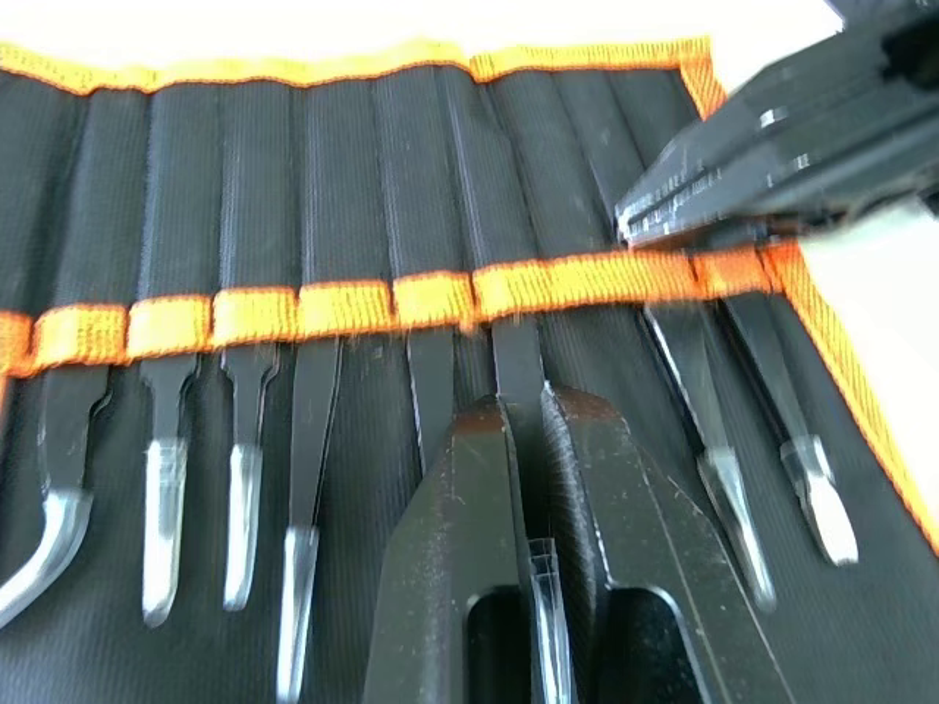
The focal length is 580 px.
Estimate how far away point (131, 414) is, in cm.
9.7
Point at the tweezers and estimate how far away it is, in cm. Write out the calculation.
Position in the image: (244, 440)
Edges: (248, 348), (248, 597)
Size in the image = 597 − 348 = 249 px
True size ≈ 4.1 cm
Depth = focal length × true size ÷ size in the image = 580 × 4.1 ÷ 249 = 9.6 cm
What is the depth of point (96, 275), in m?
0.10
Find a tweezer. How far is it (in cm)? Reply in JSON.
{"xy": [518, 385], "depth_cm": 10.6}
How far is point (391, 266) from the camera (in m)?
0.11
